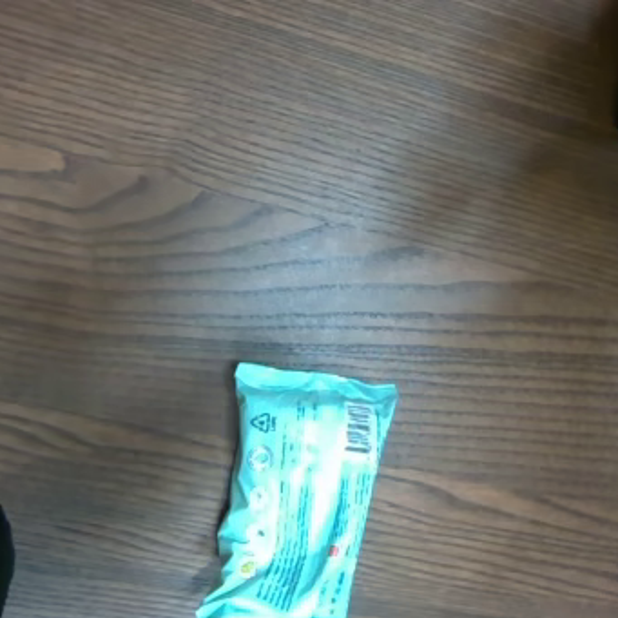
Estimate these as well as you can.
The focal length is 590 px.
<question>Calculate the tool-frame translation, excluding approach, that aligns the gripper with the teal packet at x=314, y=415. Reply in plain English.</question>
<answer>In the tool frame, pointing the fingers straight at the teal packet at x=314, y=415 calls for a shift of 0.2cm to the right and 9.2cm down.</answer>
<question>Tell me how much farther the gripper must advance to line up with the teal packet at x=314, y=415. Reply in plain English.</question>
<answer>The approach depth from the fingertips to the teal packet at x=314, y=415 is about 16.8cm.</answer>
